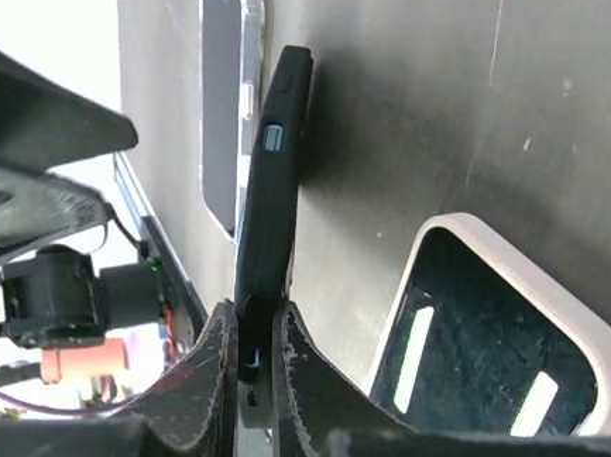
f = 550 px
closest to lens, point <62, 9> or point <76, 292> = point <76, 292>
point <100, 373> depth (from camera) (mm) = 901
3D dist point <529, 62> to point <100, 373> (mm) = 899
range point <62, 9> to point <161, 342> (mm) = 413
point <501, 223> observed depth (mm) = 163
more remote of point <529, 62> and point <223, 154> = point <223, 154>
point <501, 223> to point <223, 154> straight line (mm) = 211
